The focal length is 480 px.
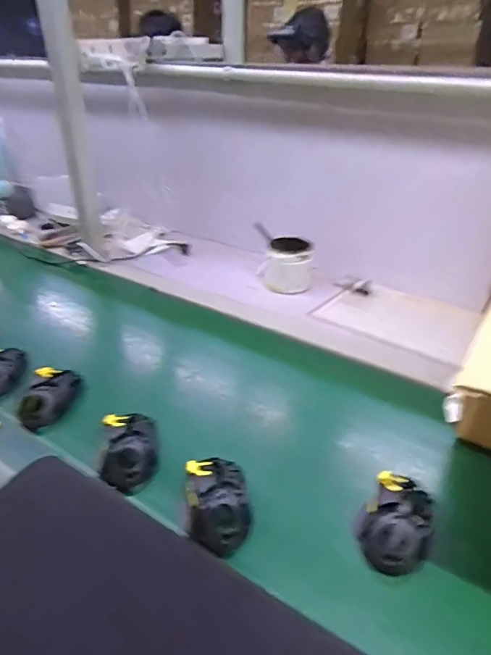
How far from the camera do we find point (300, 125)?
1191 mm

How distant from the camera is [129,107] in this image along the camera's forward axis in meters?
1.02

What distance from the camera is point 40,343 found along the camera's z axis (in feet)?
4.09

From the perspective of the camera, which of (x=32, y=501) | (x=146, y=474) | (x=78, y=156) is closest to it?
(x=32, y=501)

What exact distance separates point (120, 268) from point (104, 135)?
0.942 feet

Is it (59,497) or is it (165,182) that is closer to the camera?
(59,497)

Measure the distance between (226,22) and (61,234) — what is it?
2.352 feet

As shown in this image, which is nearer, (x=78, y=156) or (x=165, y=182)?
(x=78, y=156)

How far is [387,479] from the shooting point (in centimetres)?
52.4

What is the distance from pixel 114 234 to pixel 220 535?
898 mm

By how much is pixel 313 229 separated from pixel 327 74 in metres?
0.40

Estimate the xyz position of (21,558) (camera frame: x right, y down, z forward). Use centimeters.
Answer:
(-23.0, 23.8, 49.2)

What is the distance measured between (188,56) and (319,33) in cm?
85.9

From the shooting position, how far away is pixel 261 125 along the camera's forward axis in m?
1.19

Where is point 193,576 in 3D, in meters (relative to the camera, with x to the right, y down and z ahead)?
(-0.052, 0.248, 0.478)

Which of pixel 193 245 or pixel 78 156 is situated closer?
pixel 78 156

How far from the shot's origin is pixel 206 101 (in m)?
1.10

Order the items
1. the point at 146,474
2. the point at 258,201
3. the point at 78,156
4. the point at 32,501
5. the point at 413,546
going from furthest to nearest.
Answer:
the point at 258,201 > the point at 78,156 > the point at 146,474 > the point at 32,501 > the point at 413,546

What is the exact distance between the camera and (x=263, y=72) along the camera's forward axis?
1049mm

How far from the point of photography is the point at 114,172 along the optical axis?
113.3cm

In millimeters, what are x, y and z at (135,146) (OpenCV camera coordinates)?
(-255, -420, 1114)

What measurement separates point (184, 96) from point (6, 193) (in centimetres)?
66.6

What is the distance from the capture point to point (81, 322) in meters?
1.26
